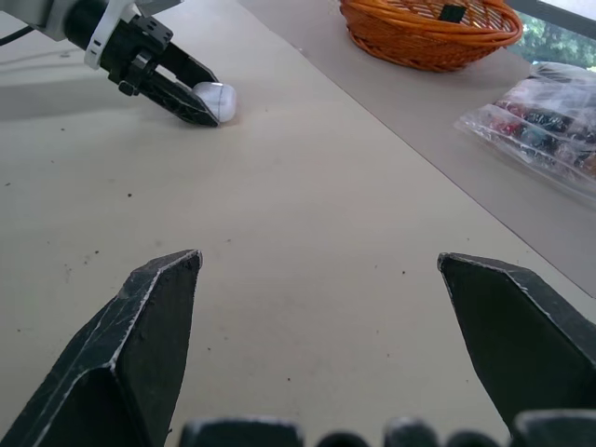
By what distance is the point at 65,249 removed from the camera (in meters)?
0.230

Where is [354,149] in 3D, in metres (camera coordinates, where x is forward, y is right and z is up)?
(0.352, 0.052, 0.073)

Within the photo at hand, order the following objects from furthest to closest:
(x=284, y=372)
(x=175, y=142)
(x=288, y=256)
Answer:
(x=175, y=142) > (x=288, y=256) > (x=284, y=372)

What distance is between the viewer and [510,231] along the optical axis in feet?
1.001

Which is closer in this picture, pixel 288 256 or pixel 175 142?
pixel 288 256

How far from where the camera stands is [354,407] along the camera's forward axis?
7.43 inches

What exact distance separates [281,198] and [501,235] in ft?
0.606

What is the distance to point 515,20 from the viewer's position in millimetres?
497

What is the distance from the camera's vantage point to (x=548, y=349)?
0.064 metres

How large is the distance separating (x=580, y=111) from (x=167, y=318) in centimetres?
45.4

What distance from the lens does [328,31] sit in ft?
1.803

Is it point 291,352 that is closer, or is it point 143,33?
point 291,352

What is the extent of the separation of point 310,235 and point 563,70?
0.418 meters

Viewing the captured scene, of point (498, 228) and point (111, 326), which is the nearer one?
point (111, 326)

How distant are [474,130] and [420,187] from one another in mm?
115

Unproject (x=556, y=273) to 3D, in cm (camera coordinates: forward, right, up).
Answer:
(27.9, 19.8, -3.7)

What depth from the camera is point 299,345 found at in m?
0.208

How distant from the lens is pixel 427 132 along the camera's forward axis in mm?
394

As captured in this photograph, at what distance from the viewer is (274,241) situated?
0.258m

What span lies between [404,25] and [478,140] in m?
0.162

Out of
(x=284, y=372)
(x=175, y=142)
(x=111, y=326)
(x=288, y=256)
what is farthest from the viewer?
(x=175, y=142)

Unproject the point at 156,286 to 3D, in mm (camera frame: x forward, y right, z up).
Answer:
(74, -29, -13)

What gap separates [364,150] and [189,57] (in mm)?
190
